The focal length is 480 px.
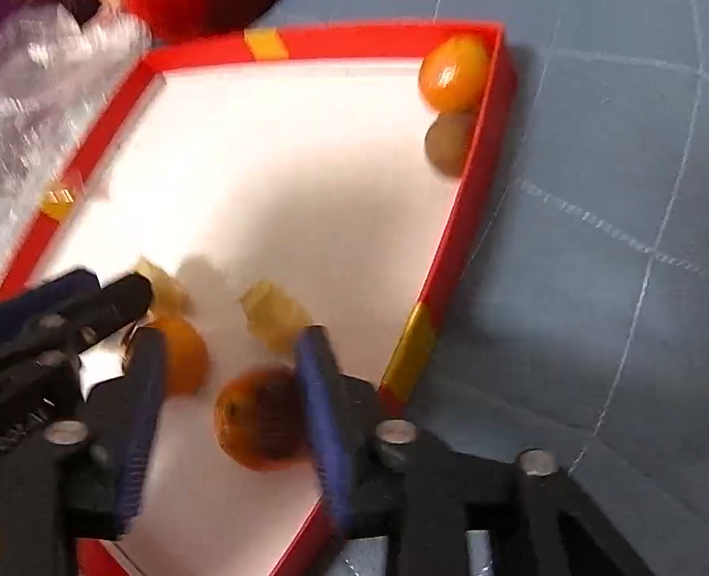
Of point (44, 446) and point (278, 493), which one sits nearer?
point (44, 446)

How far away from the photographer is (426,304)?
0.480 ft

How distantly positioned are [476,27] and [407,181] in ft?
0.225

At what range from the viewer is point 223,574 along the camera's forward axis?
157 mm

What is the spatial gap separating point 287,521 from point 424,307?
8.8 cm

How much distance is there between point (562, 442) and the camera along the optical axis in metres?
0.136

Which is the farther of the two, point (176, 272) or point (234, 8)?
point (234, 8)

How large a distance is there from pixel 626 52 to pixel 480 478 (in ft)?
0.572

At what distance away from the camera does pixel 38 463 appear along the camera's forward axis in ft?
0.199

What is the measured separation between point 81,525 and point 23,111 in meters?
0.381

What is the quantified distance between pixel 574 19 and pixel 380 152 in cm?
11.1

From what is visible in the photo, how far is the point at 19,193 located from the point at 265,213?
0.255m

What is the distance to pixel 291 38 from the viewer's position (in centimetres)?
22.6

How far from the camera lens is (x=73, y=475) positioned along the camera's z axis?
0.064m

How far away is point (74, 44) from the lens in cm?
30.7

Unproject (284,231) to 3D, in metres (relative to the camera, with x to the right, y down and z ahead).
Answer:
(-0.031, -0.025, 0.209)

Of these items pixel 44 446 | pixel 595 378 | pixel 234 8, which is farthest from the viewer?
pixel 234 8

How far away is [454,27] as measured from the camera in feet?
0.571

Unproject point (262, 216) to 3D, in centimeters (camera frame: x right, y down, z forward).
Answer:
(-4.2, -3.3, 21.7)

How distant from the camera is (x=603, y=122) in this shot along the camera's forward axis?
6.36 inches

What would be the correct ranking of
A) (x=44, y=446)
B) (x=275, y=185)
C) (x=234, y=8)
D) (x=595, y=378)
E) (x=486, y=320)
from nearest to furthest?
(x=44, y=446)
(x=595, y=378)
(x=486, y=320)
(x=275, y=185)
(x=234, y=8)

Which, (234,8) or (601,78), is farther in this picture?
(234,8)

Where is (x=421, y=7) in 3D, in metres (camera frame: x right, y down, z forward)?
(0.042, -0.140, 0.219)
